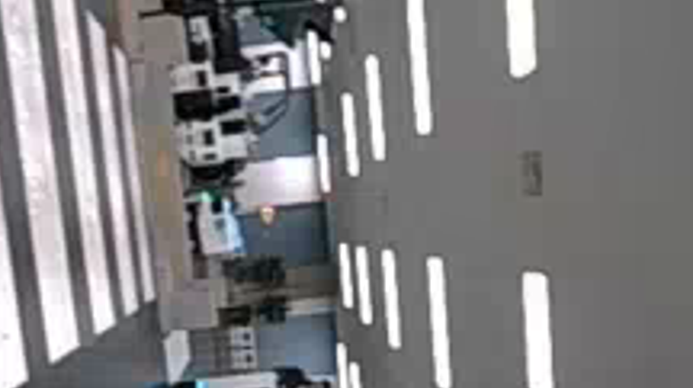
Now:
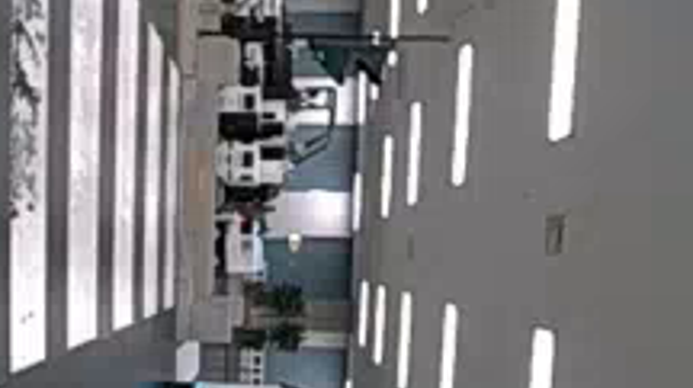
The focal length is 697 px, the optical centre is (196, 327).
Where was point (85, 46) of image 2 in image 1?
[21, 45]
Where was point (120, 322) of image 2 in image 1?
[101, 325]
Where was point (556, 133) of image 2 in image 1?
[520, 69]
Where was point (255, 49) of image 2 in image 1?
[200, 23]
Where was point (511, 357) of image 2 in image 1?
[504, 304]
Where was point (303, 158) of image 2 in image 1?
[264, 128]
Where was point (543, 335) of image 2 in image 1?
[535, 279]
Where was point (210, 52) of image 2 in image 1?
[155, 33]
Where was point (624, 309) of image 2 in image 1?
[614, 242]
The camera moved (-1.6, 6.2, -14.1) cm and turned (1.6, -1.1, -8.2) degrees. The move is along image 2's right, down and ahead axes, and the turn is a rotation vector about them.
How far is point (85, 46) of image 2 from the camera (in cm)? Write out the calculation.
Same point in image 1: (21, 45)
Lens distortion: small
Corrected for the turn = (21, 45) rotated by (-1.6, 1.1, 8.2) degrees = (77, 48)
Disparity in x = 77 − 85 = -8 px, too small to triangulate
Depth ≈ 359.7 cm
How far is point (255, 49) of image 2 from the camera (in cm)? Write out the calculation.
Same point in image 1: (200, 23)
Lens distortion: small
Corrected for the turn = (200, 23) rotated by (-1.6, 1.1, 8.2) degrees = (255, 50)
Disparity in y = 50 − 49 = 1 px, too small to triangulate
Depth ≈ 930.3 cm
